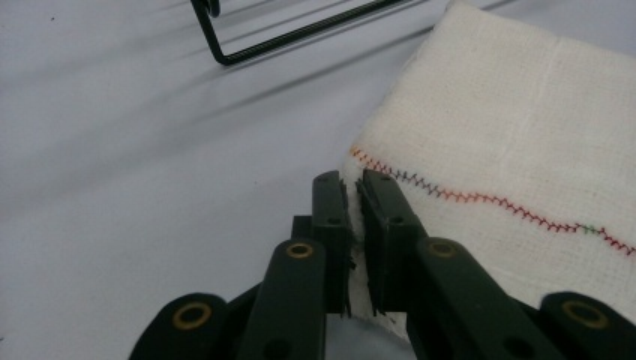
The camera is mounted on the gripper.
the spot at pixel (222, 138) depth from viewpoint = 5 in
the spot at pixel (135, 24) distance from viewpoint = 6 in
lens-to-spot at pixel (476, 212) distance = 4 in
